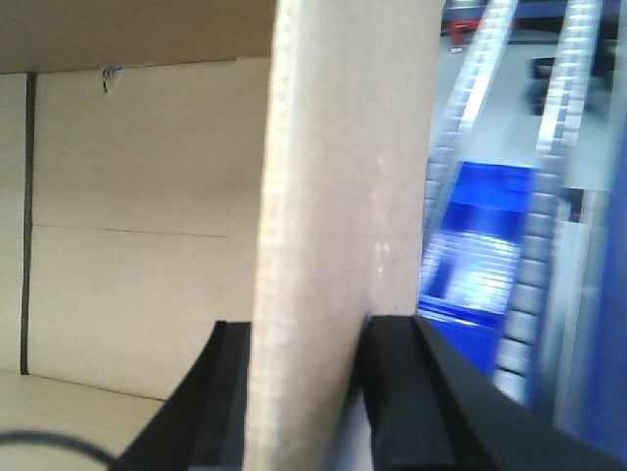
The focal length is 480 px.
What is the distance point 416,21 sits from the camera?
15.7 cm

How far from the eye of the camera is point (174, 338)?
35.8 centimetres

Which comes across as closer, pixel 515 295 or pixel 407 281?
pixel 407 281

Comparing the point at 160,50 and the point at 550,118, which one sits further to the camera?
the point at 550,118

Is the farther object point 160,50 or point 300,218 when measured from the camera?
point 160,50

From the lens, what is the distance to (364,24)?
0.339 ft

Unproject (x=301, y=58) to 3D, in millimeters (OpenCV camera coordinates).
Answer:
(-2, -25, 76)

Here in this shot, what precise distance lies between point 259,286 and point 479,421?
0.121ft

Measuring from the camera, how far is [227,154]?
0.35 m

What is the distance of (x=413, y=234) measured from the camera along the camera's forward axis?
0.20 m

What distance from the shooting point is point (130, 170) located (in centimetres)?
37.7

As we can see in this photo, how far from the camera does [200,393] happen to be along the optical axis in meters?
0.08

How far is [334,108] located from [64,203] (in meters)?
0.37

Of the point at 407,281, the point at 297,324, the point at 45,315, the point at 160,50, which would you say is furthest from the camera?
the point at 45,315

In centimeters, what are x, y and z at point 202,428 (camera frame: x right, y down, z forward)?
(-1.7, 3.1, 7.3)

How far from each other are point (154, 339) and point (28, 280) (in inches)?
5.22

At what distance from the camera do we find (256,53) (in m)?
0.33

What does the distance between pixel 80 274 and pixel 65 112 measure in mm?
132

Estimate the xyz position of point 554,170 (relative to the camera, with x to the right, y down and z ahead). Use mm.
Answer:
(308, -62, 632)

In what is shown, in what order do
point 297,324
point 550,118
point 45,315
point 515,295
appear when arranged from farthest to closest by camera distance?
1. point 550,118
2. point 515,295
3. point 45,315
4. point 297,324

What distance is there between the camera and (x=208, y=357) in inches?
3.73

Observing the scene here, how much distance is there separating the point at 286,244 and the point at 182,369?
31.1 cm

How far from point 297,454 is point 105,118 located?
36.7 cm
